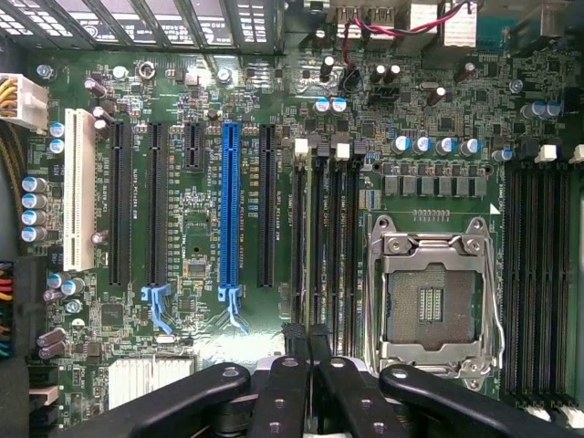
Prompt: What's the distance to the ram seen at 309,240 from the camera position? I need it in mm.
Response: 205 millimeters.

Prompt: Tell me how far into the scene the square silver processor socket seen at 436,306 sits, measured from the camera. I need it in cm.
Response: 20.7 centimeters.

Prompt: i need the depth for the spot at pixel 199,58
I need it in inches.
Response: 8.0 inches.

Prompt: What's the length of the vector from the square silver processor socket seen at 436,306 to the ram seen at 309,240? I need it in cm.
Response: 8.3 centimeters.

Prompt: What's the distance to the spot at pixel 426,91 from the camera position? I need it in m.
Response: 0.209 meters.

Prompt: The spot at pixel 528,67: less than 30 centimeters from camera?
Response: Yes.

